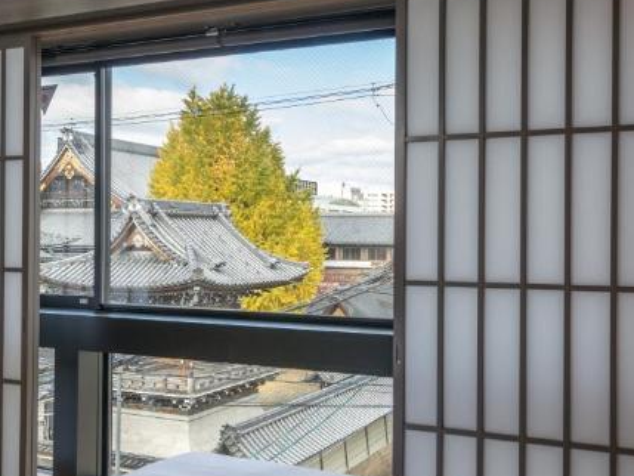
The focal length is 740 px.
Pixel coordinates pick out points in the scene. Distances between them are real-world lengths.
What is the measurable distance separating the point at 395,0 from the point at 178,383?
272 cm

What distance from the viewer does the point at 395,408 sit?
10.1 feet

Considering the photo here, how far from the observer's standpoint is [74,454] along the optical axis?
173 inches

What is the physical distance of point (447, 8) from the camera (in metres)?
2.99

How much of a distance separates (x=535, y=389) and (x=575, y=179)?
841 mm

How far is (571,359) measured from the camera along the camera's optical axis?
2762mm

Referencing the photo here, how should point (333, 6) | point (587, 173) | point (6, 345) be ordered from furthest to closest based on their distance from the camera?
point (6, 345)
point (333, 6)
point (587, 173)

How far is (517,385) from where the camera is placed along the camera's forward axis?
2858 mm

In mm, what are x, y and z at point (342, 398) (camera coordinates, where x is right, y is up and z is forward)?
(165, -960, 4391)

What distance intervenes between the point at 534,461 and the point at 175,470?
1.37 metres

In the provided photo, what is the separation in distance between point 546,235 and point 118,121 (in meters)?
2.72

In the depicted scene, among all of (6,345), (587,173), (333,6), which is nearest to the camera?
(587,173)

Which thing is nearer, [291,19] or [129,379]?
[291,19]

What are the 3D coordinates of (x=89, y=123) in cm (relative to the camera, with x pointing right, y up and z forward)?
(-133, 68, 456)

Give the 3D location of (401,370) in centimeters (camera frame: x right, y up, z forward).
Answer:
(37, -56, 309)

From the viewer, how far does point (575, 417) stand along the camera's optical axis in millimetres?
2753

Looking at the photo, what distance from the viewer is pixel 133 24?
147 inches

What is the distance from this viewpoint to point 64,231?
15.5 ft

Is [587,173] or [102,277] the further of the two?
[102,277]

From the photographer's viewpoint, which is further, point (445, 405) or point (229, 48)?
point (229, 48)

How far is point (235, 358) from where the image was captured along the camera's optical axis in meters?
3.69

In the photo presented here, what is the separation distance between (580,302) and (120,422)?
302 cm

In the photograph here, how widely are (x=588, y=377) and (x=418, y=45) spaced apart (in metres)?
1.51
